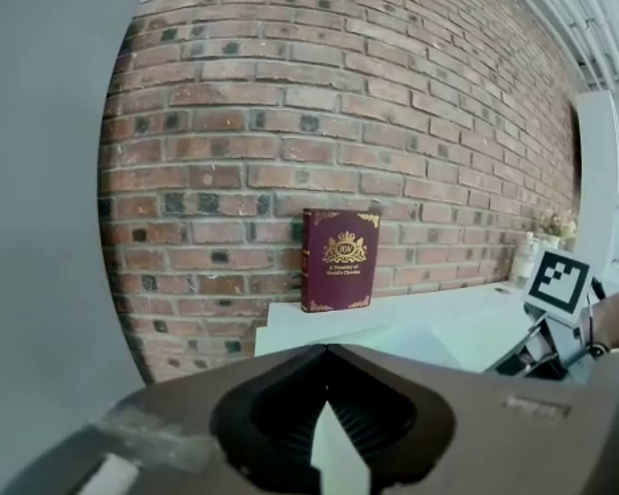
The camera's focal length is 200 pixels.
**Quick one: depth of the spot at column 416, row 316 in millimeters? Reply in plain English.**
About 409 mm.

**How far from the camera would you say the spot at column 367, row 77 is in millimeters? Reply in plain English.**
367 mm or so.

**Work out how far the spot at column 267, row 182 is from the camera's viewpoint. (Unit: millimeters) Reply in plain English.**
Its depth is about 397 mm.

**How far is it from the spot at column 274, row 138 over to the spot at column 323, row 165 in millimeters? Reply in plain English.**
About 117 mm, straight-line.

**Depth reading at the spot at column 323, row 165 in millimeters? Reply in plain English.**
Around 406 mm.

